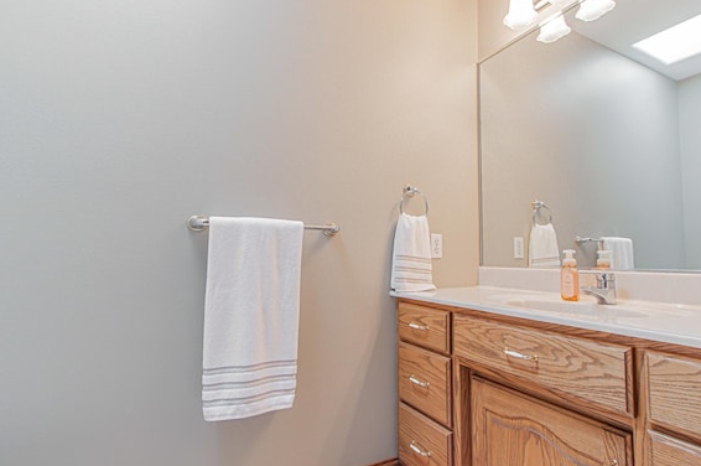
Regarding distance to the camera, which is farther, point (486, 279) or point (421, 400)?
point (486, 279)

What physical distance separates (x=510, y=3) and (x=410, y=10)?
18.8 inches

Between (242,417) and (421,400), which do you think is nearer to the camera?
(242,417)

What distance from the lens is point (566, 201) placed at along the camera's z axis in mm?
1375

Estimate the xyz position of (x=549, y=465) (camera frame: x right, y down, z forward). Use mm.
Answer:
(520, 607, 834)

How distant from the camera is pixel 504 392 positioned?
3.17ft

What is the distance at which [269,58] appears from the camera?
4.13 feet

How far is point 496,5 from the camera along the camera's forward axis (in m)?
1.68

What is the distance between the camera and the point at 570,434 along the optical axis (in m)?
0.80

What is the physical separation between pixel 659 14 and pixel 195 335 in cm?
193

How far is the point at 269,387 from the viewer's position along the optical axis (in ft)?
3.61

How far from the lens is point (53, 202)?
3.19 ft

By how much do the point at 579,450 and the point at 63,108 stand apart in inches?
65.5

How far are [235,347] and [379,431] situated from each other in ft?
2.43

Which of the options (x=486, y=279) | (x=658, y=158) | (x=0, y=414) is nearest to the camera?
(x=0, y=414)

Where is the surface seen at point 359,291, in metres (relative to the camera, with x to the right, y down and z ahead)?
(0.04, 0.25, 1.36)

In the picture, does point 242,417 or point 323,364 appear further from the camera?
point 323,364

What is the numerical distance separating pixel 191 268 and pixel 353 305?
2.03 feet

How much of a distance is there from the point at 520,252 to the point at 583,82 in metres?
0.76

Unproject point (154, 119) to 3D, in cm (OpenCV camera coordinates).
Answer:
(-63, -36, 109)

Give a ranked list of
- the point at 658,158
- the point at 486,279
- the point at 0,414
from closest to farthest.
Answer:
the point at 0,414, the point at 658,158, the point at 486,279

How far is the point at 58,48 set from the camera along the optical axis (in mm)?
997

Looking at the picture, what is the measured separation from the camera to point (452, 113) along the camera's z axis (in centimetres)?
165
